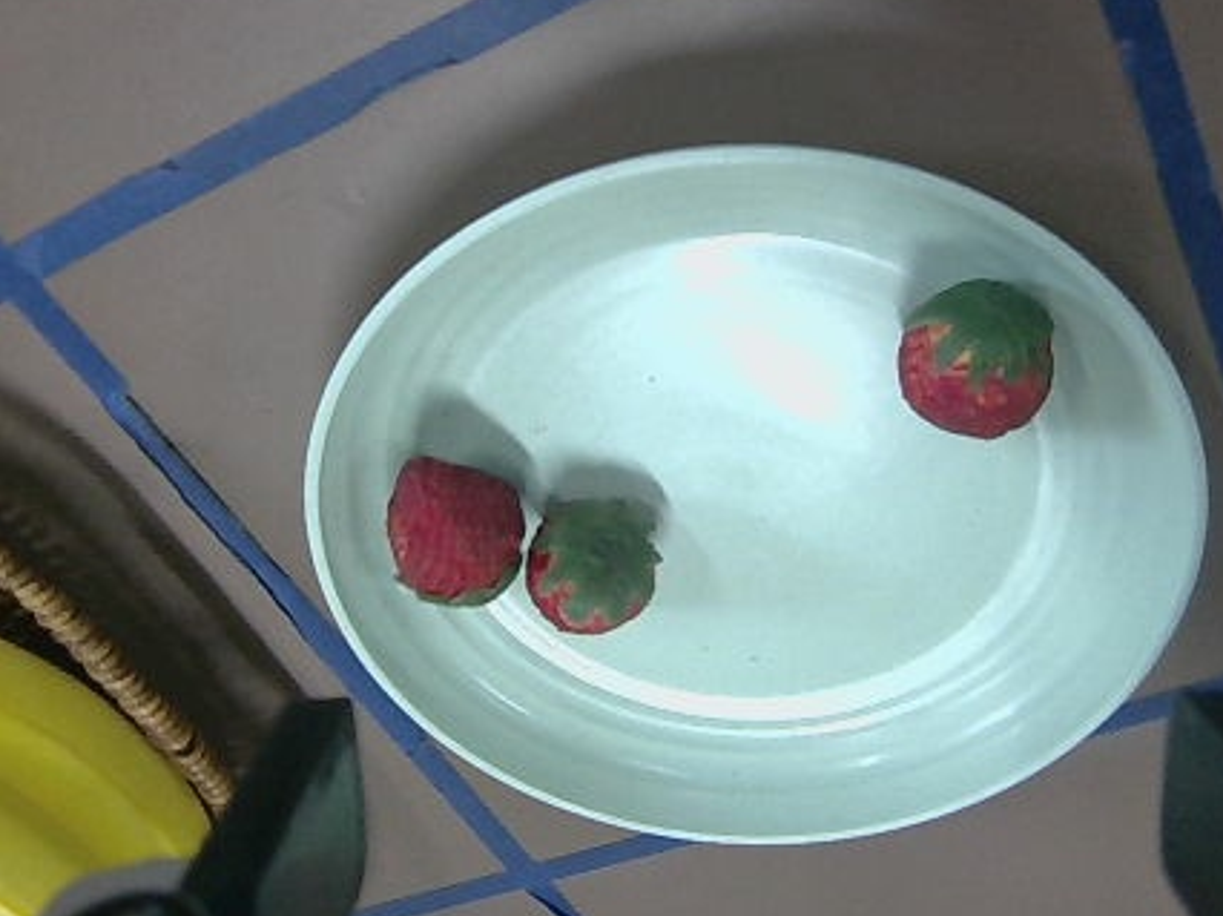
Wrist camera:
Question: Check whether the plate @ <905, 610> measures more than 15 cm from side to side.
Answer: Yes.

